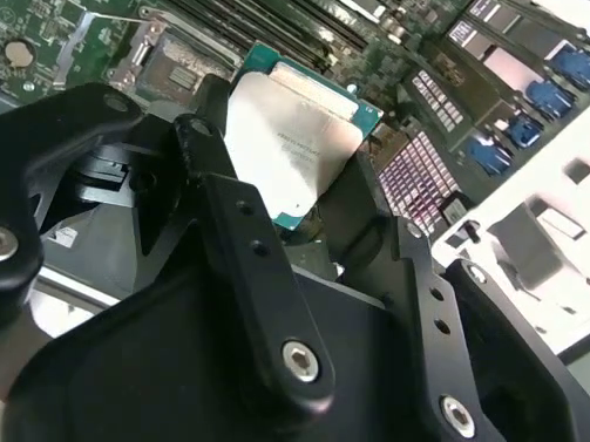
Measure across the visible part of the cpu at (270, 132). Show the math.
Real size ≈ 4.0 cm
Endpoints: (228, 107), (338, 173)
Apparent size = sqrt((338 - 228)^2 + (173 - 107)^2) = 128 px
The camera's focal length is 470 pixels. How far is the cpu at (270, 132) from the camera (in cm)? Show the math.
Distance from the camera = focal length * real size / apparent size = 470 * 4.0 / 128 = 14.7 cm
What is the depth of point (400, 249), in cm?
10.5
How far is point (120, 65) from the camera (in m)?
0.346
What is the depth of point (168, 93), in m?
0.366
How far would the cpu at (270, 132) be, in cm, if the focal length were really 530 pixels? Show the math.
Distance from the camera = focal length * real size / apparent size = 530 * 4.0 / 128 = 16.6 cm
